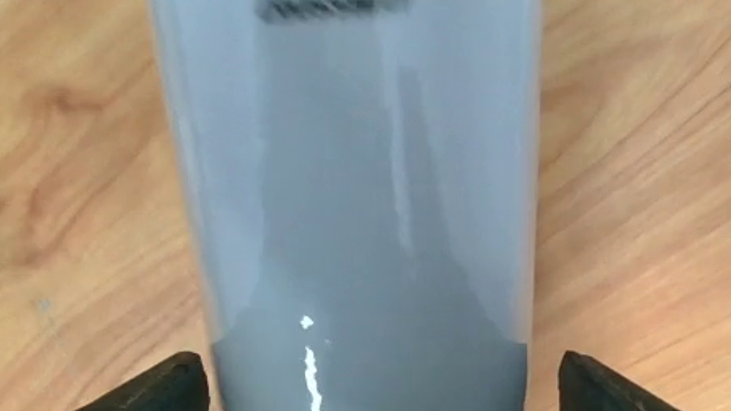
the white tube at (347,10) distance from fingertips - 8 centimeters.
